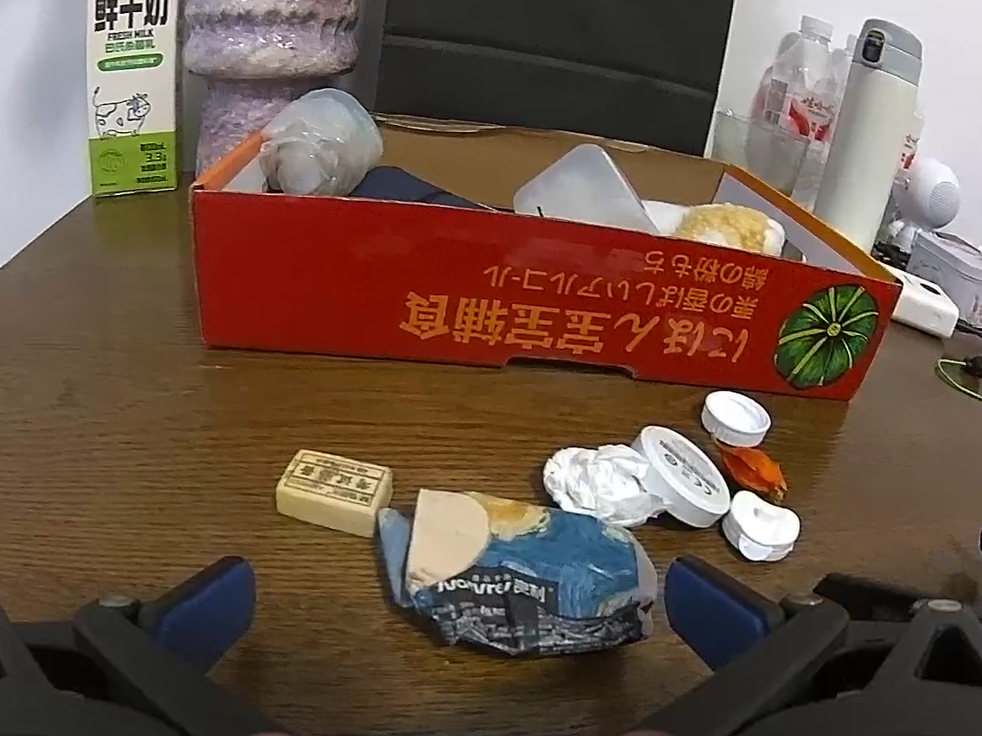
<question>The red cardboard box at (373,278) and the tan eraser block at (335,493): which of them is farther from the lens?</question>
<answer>The red cardboard box.</answer>
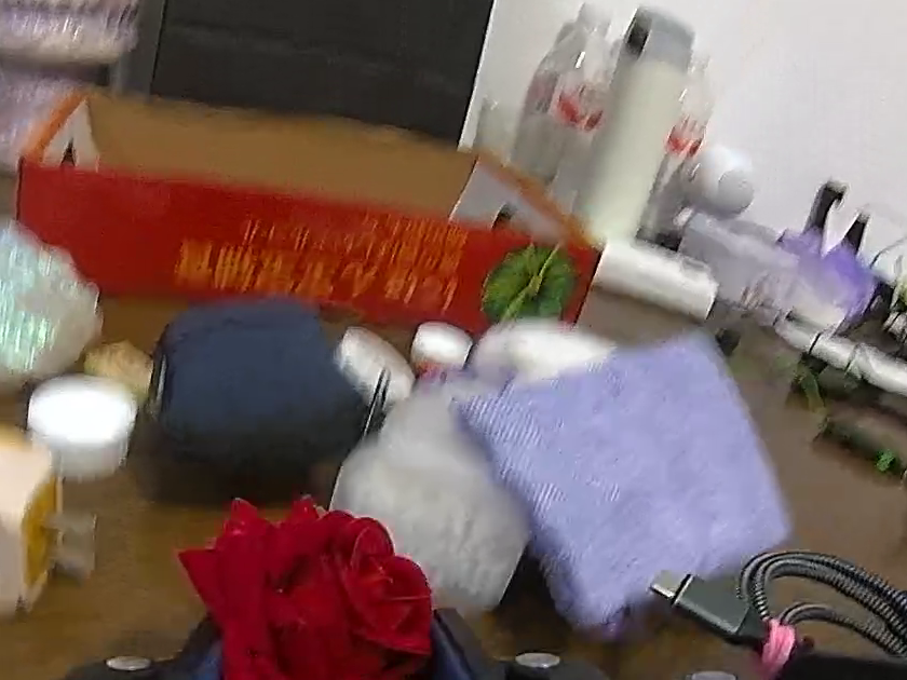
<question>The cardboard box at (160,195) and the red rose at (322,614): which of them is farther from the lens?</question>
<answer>The cardboard box.</answer>
